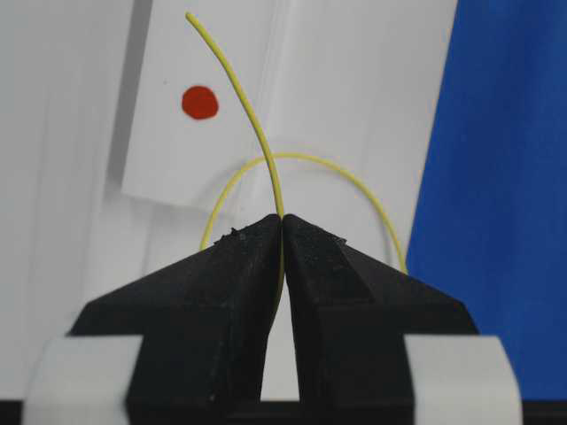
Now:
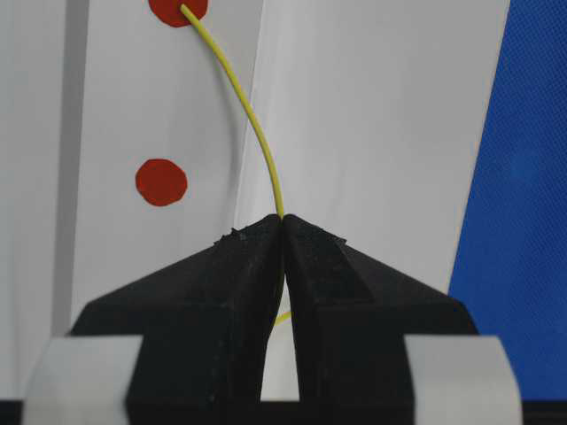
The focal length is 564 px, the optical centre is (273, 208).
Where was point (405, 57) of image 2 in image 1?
out of view
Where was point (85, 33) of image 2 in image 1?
out of view
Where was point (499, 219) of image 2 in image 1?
[473, 44]
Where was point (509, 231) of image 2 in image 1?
[481, 54]
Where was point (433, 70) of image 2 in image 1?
out of view
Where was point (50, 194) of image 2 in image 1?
out of view
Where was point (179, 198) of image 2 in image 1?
out of view
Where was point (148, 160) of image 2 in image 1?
out of view
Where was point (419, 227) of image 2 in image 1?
[412, 42]
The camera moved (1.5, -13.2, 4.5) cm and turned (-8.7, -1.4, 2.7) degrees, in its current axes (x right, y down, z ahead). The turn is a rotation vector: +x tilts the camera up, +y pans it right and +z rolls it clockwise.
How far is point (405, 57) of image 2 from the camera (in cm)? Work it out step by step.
Match in image 1: out of view, so can't triangulate
Estimated depth ≈ 19.8 cm
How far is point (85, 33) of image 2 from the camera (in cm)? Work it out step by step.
Match in image 1: out of view, so can't triangulate
Estimated depth ≈ 18.3 cm
